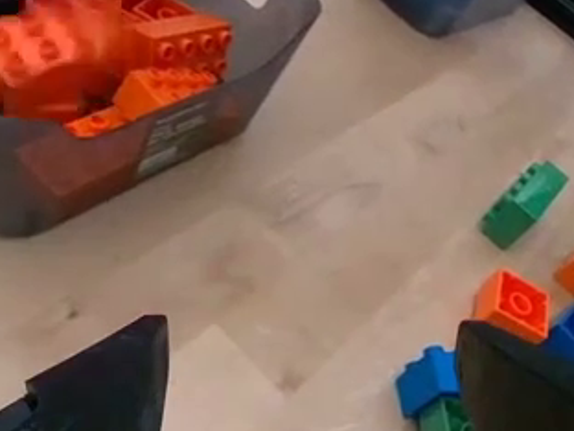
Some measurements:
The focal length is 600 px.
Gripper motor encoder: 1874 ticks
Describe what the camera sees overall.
A dark, see-through bin holding orange and red toy bricks sits at the upper left, and part of another dark container shows at the top. Green, blue and orange bricks lie loose on the right. Two dark gripper fingers reach in from the bottom of the view.
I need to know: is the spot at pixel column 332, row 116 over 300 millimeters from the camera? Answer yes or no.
Yes
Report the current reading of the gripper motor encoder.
The gripper motor encoder reads 1874 ticks.
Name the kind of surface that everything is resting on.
A pale wood-look surface
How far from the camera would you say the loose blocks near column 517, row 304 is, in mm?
330 millimeters
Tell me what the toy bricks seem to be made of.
They seem to be made of plastic.
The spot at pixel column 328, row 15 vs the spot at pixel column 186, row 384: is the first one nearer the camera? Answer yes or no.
No
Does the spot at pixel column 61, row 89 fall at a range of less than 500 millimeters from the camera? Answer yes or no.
Yes
